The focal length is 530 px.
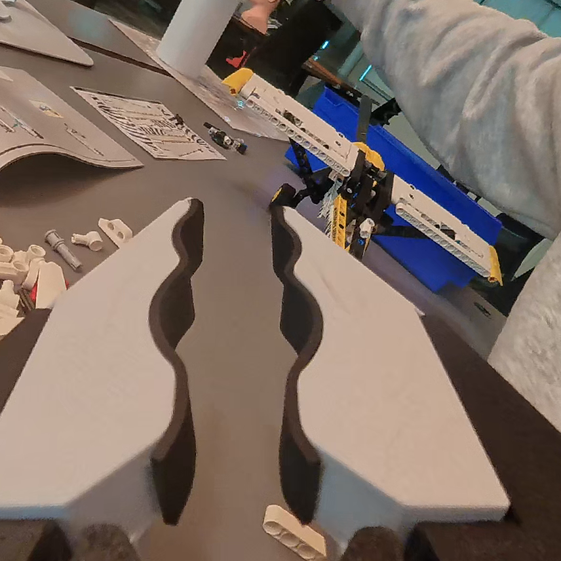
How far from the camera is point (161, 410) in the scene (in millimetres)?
76

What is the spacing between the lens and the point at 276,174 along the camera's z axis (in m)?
0.645

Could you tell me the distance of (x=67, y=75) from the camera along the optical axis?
0.466 meters

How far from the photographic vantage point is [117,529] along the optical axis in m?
0.060

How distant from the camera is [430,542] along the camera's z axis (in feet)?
0.210

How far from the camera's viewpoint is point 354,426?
0.248 ft

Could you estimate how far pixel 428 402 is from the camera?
8.0 centimetres

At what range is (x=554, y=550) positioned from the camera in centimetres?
6.3
